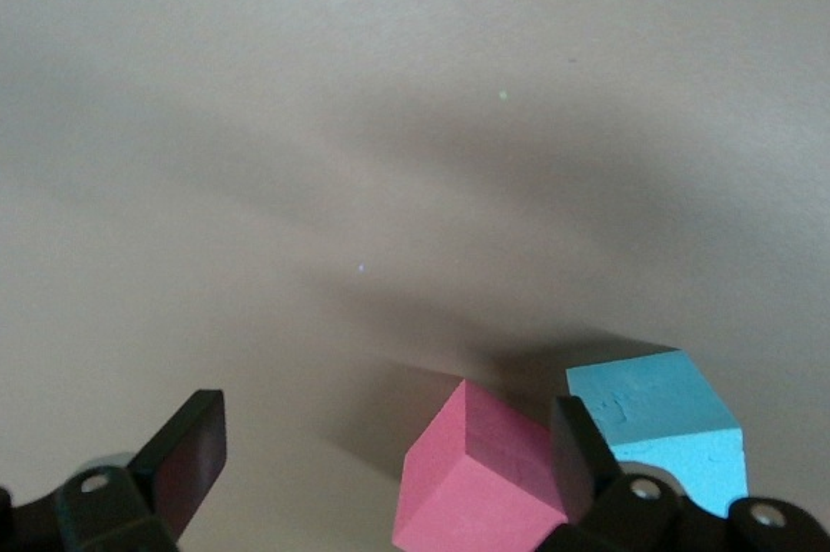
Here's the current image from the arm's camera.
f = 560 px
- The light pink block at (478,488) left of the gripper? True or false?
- False
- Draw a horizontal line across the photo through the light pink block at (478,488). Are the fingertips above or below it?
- Above
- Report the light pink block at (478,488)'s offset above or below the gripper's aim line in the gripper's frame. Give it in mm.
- Down by 61mm
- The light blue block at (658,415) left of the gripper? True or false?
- False
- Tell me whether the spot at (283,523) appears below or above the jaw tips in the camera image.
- Below
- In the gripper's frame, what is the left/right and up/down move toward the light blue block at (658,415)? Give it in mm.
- Right by 110mm, then down by 29mm
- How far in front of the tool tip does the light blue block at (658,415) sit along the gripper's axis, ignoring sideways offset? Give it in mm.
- Roughly 68mm
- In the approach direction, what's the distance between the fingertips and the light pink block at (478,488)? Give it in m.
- Roughly 0.068m
